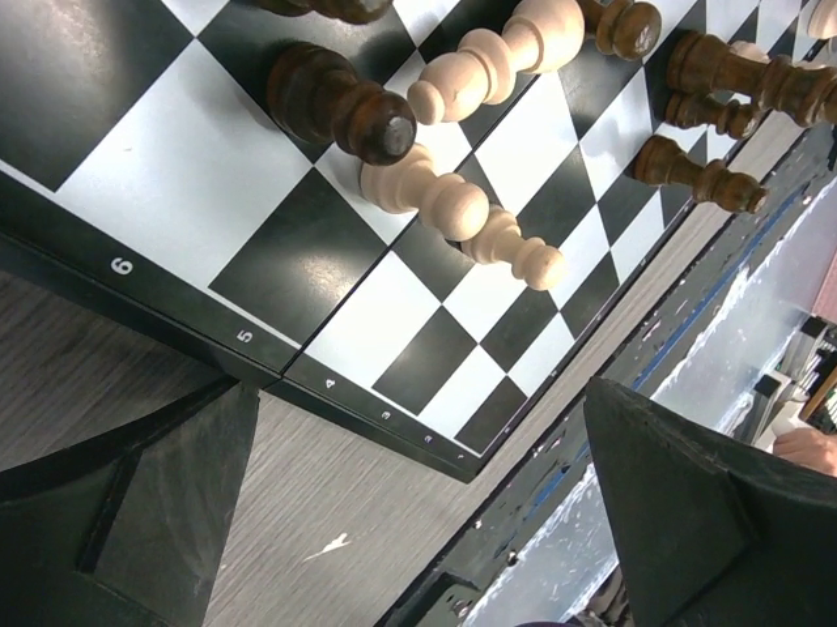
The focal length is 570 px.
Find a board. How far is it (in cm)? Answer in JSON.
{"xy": [72, 120], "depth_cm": 8.7}
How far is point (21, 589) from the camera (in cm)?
6.4
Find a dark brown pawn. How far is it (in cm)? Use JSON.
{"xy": [330, 107], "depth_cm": 9.5}
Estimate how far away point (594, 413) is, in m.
0.14
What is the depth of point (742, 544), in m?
0.07
